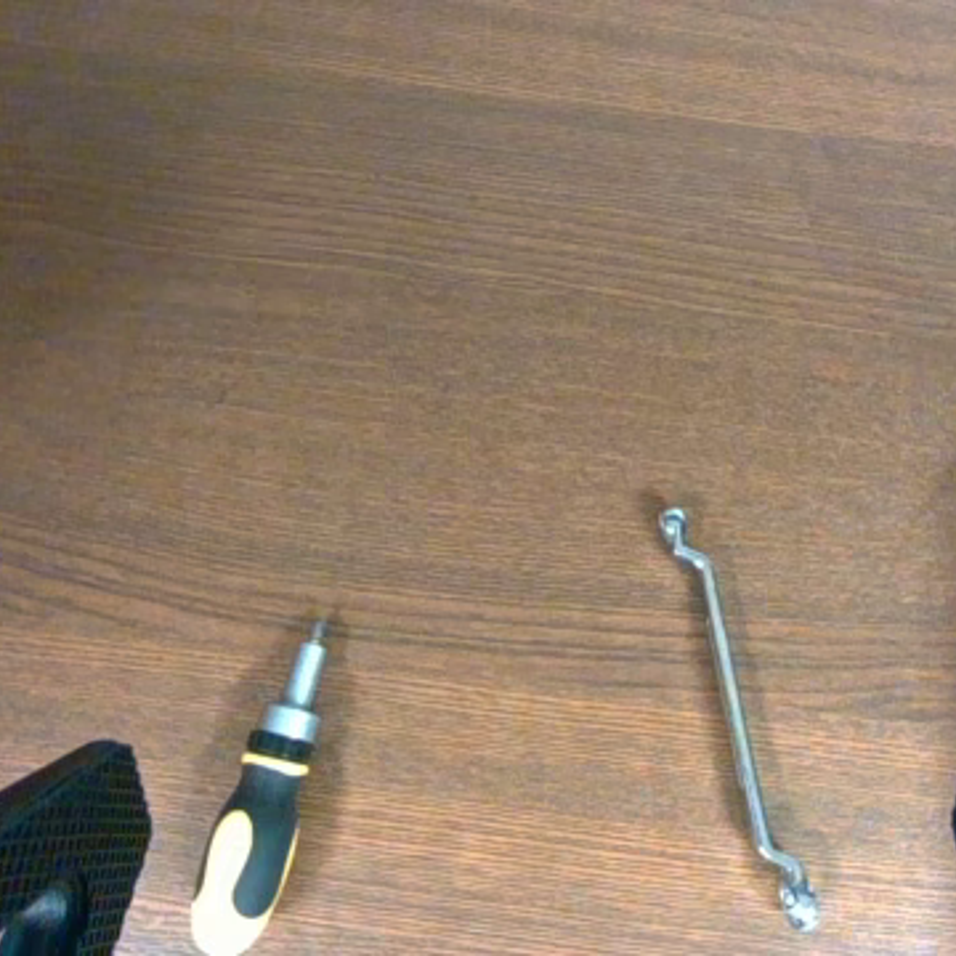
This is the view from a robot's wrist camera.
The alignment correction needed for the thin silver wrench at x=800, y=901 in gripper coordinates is 9.0 centimetres right and 20.5 centimetres down.
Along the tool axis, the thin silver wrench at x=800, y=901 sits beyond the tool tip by 14.4 centimetres.
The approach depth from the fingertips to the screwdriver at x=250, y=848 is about 14.0 centimetres.
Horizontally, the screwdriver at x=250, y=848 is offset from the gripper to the left.
